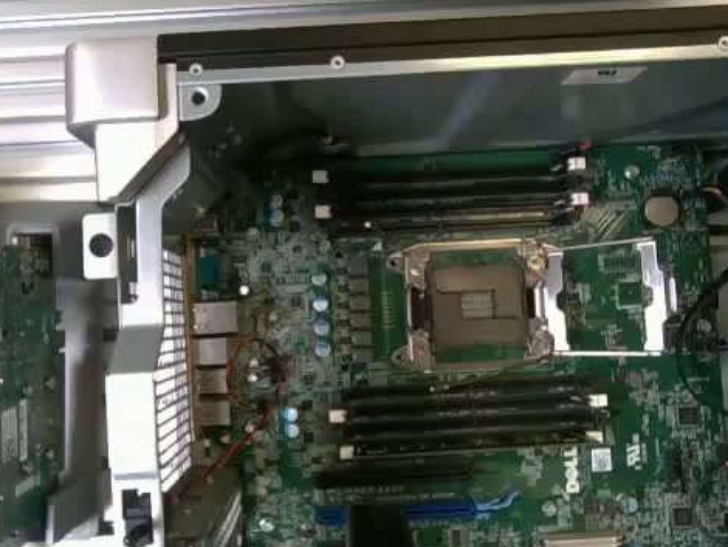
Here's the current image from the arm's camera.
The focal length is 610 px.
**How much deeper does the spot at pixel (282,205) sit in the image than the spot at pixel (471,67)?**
14.3 cm

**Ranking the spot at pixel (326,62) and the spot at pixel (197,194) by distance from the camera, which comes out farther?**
the spot at pixel (197,194)

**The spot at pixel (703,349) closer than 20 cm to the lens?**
no

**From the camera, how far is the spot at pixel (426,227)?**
36.5 cm

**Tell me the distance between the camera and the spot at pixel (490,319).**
36.3 cm

